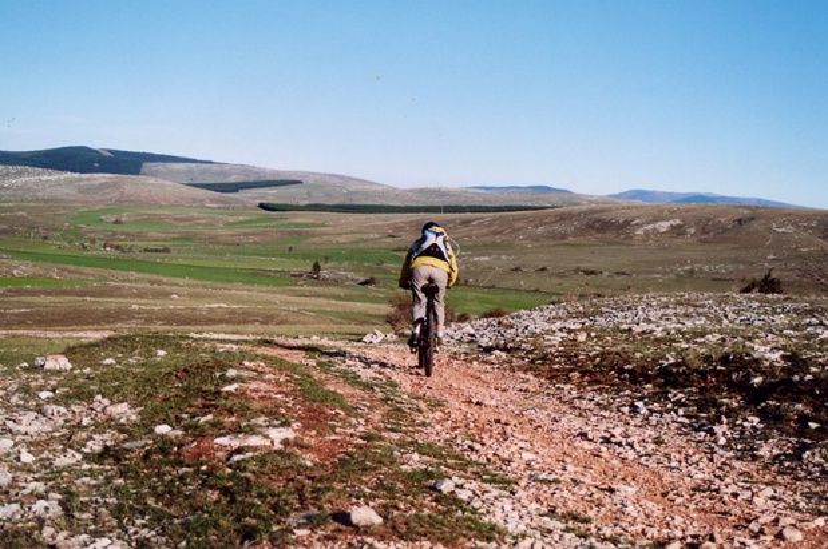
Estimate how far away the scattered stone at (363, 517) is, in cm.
652.7
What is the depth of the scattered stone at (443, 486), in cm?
768.4
